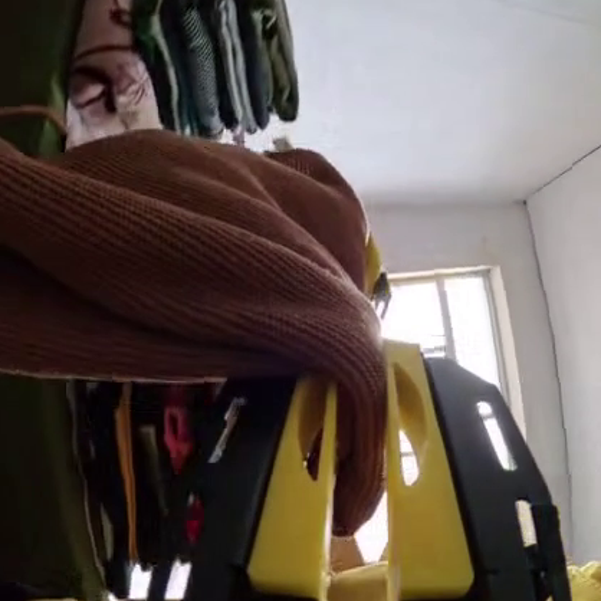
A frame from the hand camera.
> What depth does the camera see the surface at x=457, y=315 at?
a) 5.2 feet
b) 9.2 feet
b) 9.2 feet
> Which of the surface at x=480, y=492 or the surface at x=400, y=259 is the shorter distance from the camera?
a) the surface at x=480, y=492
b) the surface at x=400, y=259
a) the surface at x=480, y=492
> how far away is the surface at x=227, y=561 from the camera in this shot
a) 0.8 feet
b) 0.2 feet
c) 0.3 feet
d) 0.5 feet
b) 0.2 feet
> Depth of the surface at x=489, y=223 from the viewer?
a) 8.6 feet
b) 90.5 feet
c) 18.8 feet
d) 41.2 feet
a) 8.6 feet
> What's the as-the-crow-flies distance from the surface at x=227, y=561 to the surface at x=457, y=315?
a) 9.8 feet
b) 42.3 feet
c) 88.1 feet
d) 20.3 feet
a) 9.8 feet
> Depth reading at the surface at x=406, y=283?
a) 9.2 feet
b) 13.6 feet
a) 9.2 feet
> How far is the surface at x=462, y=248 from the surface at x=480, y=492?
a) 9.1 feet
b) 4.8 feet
a) 9.1 feet
